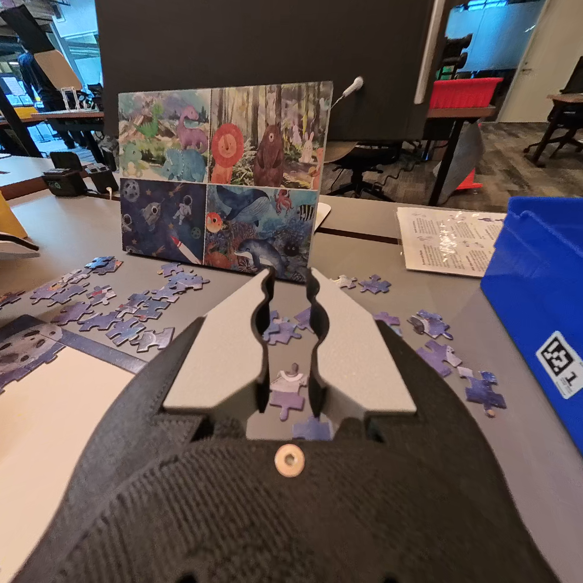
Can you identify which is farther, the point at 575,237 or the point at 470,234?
the point at 470,234

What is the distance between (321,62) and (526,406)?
1.282ft

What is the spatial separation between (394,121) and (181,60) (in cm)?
29.2

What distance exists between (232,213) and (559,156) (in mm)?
4899

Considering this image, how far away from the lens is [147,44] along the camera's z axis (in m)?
0.34

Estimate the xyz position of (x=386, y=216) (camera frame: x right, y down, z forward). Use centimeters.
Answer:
(18.1, -14.3, 46.4)

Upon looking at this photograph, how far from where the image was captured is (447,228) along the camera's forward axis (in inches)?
16.28

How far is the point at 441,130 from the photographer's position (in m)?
1.33

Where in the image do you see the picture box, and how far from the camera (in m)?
(220, 170), 0.319 m

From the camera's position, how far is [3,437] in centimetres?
18.6

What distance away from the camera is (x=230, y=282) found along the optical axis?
325mm

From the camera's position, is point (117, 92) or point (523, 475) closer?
point (523, 475)

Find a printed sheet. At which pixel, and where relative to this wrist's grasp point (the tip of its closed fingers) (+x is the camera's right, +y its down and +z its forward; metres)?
(448,240), offset (0.246, -0.066, 0.231)

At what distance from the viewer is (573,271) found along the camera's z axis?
0.17m

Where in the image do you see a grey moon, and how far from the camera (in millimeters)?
[28, 343], 255 millimeters

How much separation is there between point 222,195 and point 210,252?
0.08m

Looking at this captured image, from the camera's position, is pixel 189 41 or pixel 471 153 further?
pixel 471 153

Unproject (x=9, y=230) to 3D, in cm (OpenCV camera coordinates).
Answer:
(-49.0, -10.6, 42.5)

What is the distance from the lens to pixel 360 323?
0.09 metres

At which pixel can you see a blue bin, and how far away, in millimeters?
[542, 284], 199 millimeters

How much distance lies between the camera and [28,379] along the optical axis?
0.735 ft
